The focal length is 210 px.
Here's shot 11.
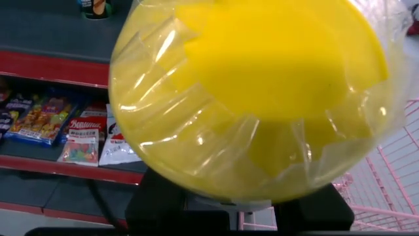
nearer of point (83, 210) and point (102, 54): point (102, 54)
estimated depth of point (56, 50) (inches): 14.6
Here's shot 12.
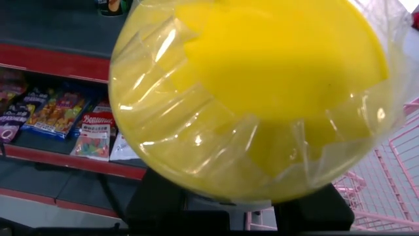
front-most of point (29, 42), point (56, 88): point (29, 42)
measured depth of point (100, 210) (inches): 39.4
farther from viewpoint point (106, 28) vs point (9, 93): point (9, 93)
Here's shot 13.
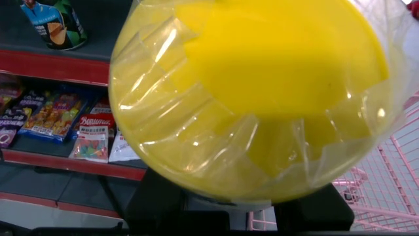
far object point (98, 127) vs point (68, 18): point (98, 127)
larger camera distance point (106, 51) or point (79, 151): point (79, 151)
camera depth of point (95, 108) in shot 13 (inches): 31.3
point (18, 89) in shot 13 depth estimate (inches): 32.2
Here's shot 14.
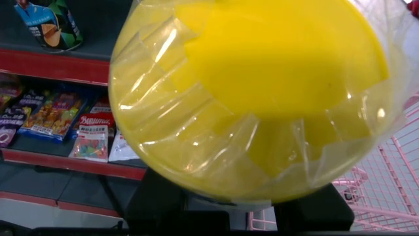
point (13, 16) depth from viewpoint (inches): 16.6
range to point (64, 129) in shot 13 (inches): 28.6
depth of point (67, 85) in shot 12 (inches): 32.9
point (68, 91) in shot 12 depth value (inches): 32.3
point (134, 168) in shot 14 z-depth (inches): 27.0
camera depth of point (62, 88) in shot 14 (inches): 32.3
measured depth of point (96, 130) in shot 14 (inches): 28.1
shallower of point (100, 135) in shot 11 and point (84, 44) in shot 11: point (84, 44) in shot 11
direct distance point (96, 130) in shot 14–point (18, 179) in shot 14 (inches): 26.4
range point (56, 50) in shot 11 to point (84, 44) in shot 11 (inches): 1.7
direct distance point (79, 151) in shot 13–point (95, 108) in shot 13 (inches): 6.9
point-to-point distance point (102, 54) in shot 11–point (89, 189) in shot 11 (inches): 34.9
